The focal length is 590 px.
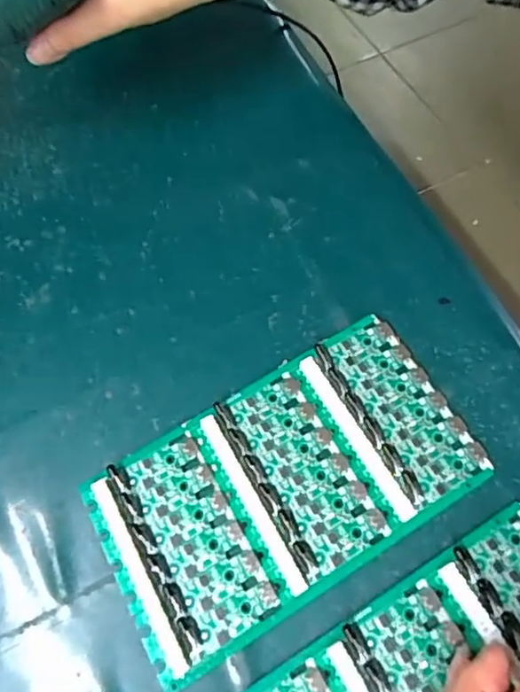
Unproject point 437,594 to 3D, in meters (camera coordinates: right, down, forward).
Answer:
(0.084, 0.116, 0.291)

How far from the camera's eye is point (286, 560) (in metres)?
0.30

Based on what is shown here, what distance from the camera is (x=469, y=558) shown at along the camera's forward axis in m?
0.29

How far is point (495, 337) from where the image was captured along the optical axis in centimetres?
33.7

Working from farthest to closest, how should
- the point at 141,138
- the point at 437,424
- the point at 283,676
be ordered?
the point at 141,138 > the point at 437,424 > the point at 283,676

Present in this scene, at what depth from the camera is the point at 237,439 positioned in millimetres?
318

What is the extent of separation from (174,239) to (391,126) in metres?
1.02

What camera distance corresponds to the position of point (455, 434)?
317 millimetres

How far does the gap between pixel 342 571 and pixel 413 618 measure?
0.122 ft

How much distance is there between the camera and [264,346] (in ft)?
1.12

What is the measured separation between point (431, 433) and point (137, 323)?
0.18m

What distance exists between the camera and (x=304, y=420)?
0.32m

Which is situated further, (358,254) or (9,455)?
(358,254)

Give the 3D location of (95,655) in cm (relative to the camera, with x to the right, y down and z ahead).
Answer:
(-7.7, 14.3, 29.3)

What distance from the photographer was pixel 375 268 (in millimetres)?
358

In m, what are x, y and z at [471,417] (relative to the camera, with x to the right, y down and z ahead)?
(0.114, 0.037, 0.321)

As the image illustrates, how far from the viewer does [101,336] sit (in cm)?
35.1

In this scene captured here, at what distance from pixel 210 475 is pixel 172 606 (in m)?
0.06

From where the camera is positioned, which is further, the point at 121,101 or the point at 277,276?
the point at 121,101

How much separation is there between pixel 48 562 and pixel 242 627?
0.10 metres

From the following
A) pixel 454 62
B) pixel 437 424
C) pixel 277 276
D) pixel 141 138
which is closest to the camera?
pixel 437 424

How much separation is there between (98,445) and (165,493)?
4.6cm

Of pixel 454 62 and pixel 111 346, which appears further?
pixel 454 62
